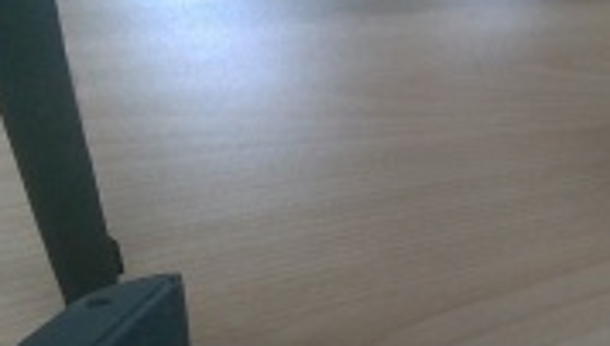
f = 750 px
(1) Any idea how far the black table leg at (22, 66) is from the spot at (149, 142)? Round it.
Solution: 4 inches
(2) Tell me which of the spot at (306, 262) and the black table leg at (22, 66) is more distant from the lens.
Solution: the spot at (306, 262)
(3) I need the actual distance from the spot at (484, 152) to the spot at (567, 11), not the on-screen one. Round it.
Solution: 5 inches
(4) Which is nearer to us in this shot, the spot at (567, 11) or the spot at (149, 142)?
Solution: the spot at (149, 142)
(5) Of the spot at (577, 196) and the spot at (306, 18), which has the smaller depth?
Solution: the spot at (577, 196)
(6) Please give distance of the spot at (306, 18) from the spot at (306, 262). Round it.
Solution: 5 inches
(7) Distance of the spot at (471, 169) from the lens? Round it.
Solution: 9 inches
